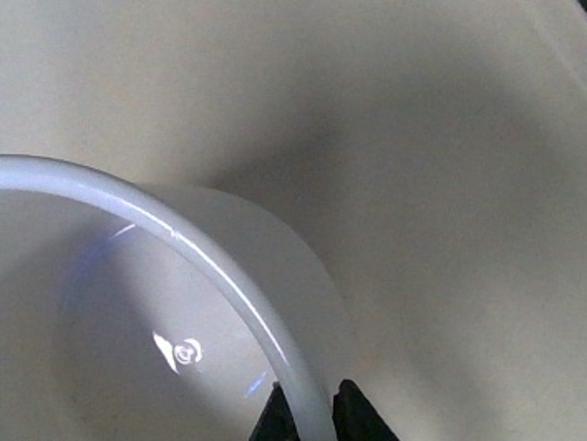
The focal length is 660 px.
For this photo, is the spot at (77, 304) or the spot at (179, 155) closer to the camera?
The spot at (77, 304) is the nearer one.
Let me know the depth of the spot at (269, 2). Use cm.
Looks like 21.2 cm.
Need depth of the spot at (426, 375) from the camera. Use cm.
Roughly 19.1 cm.
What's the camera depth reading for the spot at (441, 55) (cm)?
About 20.6 cm.
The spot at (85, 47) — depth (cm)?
That's 21.3 cm.
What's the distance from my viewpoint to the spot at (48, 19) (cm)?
About 21.5 cm from the camera.
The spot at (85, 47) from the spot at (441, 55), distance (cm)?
About 11.3 cm.
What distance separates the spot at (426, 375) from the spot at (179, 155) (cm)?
That's roughly 10.0 cm.
